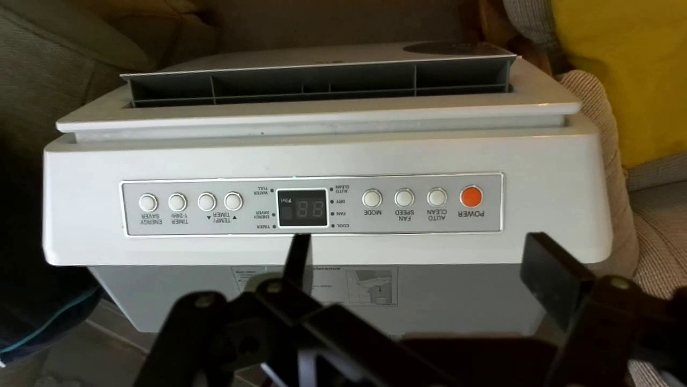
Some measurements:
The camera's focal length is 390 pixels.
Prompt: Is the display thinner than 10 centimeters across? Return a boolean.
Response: True

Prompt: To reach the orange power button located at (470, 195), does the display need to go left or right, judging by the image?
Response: Right

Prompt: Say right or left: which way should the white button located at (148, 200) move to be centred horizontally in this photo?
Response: Right

